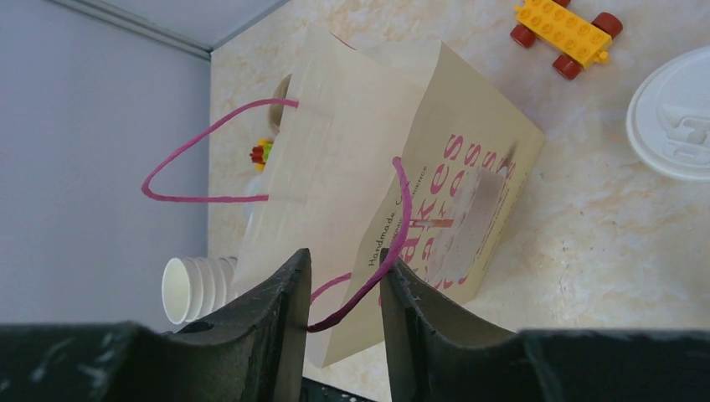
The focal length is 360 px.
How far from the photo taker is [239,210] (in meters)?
0.777

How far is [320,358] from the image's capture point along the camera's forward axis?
22.7cm

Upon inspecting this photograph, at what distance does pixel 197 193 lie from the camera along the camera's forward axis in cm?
90.8

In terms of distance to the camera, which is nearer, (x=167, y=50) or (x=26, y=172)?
(x=26, y=172)

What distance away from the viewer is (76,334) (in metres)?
0.033

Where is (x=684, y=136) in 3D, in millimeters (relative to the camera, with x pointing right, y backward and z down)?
(217, -236, -44)

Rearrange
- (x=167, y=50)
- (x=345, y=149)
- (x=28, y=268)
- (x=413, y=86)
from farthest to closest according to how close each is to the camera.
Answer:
(x=167, y=50), (x=28, y=268), (x=345, y=149), (x=413, y=86)

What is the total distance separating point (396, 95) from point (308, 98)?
0.222ft

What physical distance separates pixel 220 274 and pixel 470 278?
33.3 centimetres

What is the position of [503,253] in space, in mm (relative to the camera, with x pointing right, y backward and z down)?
(173, -422, 58)

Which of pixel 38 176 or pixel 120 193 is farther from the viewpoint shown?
pixel 120 193

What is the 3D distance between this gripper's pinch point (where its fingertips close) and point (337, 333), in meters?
0.100

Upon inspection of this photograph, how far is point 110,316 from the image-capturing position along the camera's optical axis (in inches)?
29.31

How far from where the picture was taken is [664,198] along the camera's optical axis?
0.330m

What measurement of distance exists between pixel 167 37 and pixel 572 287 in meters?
0.959

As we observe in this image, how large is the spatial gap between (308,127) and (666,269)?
1.132 feet

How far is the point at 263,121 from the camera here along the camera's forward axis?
0.739m

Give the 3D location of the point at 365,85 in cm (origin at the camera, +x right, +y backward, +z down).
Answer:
(0.6, -22.1, -7.2)

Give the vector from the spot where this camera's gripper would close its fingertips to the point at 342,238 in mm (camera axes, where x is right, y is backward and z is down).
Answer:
(-4, -78, 1)

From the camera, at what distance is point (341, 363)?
1.868ft

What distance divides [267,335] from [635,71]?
0.434 meters

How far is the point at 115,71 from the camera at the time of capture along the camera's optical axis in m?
0.785

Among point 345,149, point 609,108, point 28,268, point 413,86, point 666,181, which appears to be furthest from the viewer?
point 28,268

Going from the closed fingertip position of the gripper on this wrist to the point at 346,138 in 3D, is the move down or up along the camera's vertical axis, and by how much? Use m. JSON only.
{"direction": "up", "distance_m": 0.062}

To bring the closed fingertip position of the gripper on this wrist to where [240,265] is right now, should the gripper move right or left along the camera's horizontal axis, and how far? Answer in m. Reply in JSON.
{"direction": "left", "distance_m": 0.086}

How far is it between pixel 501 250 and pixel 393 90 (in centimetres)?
28.7

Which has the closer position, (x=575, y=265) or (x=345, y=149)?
(x=345, y=149)
